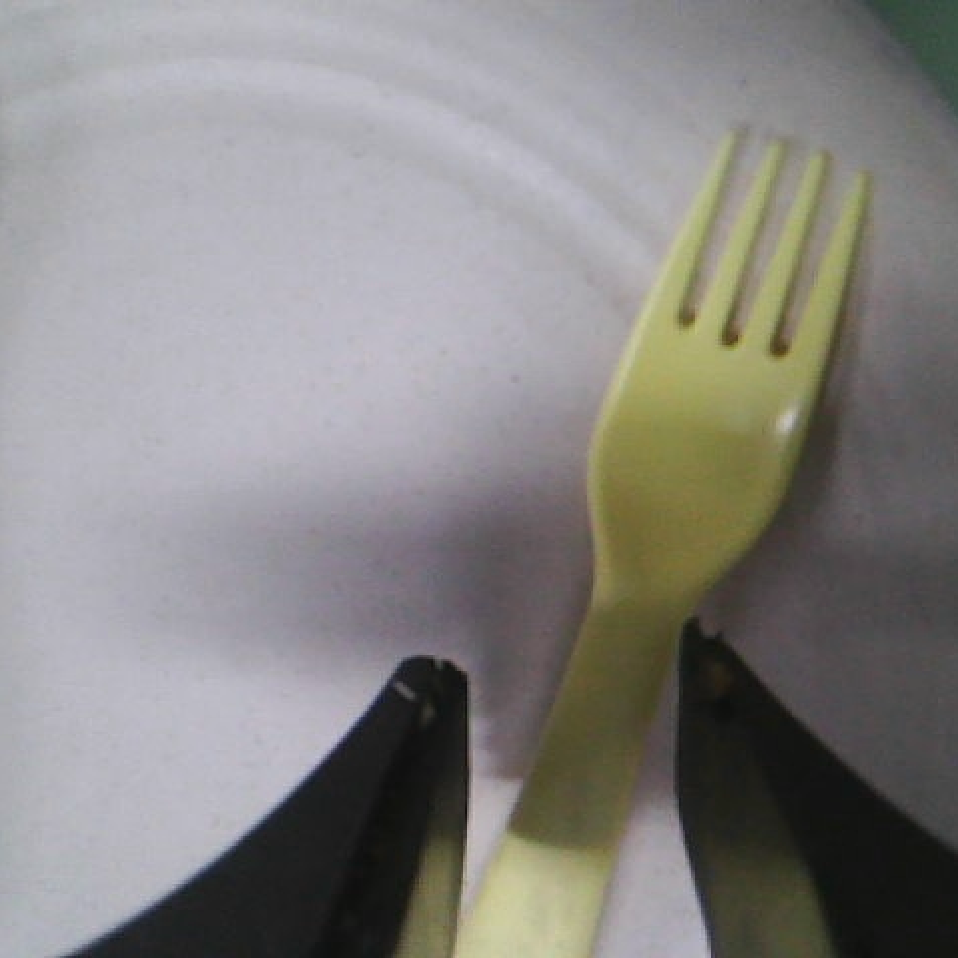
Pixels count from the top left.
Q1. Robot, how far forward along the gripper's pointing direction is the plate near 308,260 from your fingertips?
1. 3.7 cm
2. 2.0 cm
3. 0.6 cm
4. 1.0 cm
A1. 1

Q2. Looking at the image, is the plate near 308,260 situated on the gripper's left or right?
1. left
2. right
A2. 1

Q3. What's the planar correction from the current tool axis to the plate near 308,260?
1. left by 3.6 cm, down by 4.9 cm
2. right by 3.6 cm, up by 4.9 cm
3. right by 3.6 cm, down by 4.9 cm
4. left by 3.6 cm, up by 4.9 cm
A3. 4

